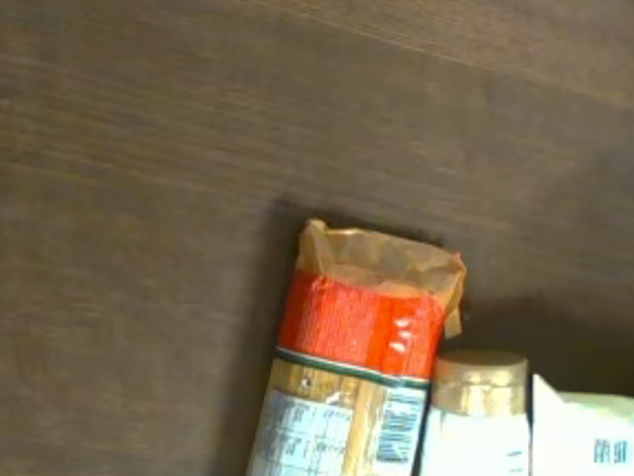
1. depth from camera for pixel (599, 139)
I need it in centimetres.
It's roughly 43.2 centimetres from the lens.
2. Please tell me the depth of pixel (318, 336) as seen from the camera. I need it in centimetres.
That's 34.6 centimetres.
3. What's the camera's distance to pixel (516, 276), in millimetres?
412 millimetres, roughly.
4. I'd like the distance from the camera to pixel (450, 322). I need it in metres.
Around 0.379 metres.
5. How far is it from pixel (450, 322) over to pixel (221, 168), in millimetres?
About 144 millimetres, straight-line.
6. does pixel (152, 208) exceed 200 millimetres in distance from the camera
yep
